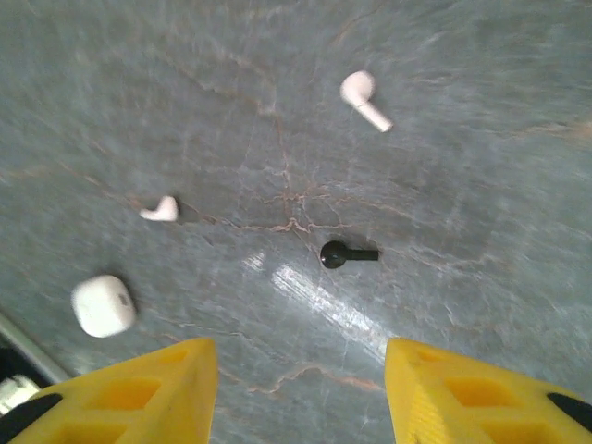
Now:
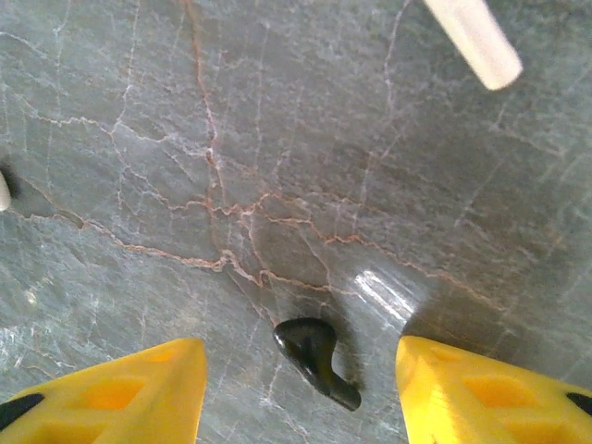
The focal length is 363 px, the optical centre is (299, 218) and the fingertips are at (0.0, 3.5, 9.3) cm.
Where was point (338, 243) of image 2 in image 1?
[342, 202]
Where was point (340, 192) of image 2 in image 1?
[340, 179]
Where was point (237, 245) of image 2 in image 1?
[297, 214]
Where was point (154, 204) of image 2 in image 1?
[257, 202]
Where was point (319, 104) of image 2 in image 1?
[328, 146]
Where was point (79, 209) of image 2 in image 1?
[214, 213]
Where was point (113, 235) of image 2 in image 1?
[232, 223]
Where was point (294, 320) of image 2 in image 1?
[326, 244]
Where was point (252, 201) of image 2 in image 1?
[304, 190]
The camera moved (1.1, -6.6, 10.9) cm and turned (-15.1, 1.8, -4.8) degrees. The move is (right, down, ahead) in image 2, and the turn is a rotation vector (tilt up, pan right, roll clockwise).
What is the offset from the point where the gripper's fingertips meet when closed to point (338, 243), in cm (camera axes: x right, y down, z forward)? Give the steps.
Same point in image 1: (342, 202)
Lens distortion: small
Corrected for the turn = (342, 202) rotated by (15.1, -1.8, 4.8) degrees = (338, 106)
Parallax in y = 106 - 243 = -137 px
Pixels from centre = 106 - 218 = -112 px
Depth = (focal length · move down - pixels from centre · move ahead) / parallax = (363 · (-6.6) - (-112) · 10.9) / (-137) = (-2395.8 - (-1220.8)) / (-137) = -1175 / (-137) = 8.6 cm
Right of the camera = (x - centre x) · depth / focal length = (338 - 299) · 8.6 / 363 = 0.9 cm
Down from the camera = (y - centre y) · depth / focal length = (243 - 218) · 8.6 / 363 = 0.6 cm
Offset = (right, down, depth) - fingertips = (0.9, 0.6, 8.6) - (0.0, 3.5, 9.3) = (0.9, -2.9, -0.7) cm
If I closed now, would that point be between the fingertips? no
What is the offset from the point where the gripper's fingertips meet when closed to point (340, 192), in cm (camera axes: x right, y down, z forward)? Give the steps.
Same point in image 1: (340, 179)
Lens distortion: small
Corrected for the turn = (340, 179) rotated by (15.1, -1.8, 4.8) degrees = (338, 81)
Parallax in y = 81 - 192 = -111 px
Pixels from centre = 81 - 218 = -137 px
Depth = (focal length · move down - pixels from centre · move ahead) / parallax = (363 · (-6.6) - (-137) · 10.9) / (-111) = (-2395.8 - (-1493.3)) / (-111) = -902.5 / (-111) = 8.1 cm
Right of the camera = (x - centre x) · depth / focal length = (340 - 299) · 8.1 / 363 = 0.9 cm
Down from the camera = (y - centre y) · depth / focal length = (192 - 218) · 8.1 / 363 = -0.6 cm
Offset = (right, down, depth) - fingertips = (0.9, -0.6, 8.1) - (0.0, 3.5, 9.3) = (0.9, -4.1, -1.2) cm
If I closed now, would that point be between the fingertips? no
